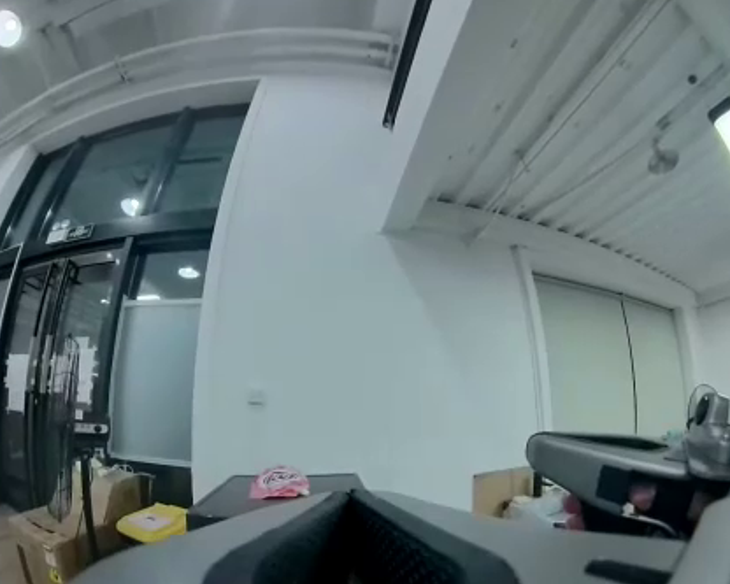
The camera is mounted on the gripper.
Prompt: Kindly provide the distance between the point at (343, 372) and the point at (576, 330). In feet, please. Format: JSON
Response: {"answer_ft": 7.3}

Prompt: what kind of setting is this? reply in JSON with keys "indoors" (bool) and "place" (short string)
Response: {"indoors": true, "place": "office or workshop-like room"}

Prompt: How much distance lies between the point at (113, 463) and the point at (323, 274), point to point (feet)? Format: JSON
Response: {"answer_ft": 6.9}

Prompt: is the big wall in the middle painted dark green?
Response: No, it's white.

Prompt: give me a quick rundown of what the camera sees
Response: Wide-angle view of an indoor room, with dark-framed glass doors and windows on the left and a covered window on the right. Along the bottom there's a cardboard box, a yellow item, and a pink packet on a dark surface, with grey gripper parts in the foreground. Pipes and a ribbed ceiling run overhead.

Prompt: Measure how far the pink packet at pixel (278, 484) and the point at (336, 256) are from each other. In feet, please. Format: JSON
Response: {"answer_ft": 4.5}

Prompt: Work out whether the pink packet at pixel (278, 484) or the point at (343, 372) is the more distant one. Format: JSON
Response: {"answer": "point at (343, 372)"}

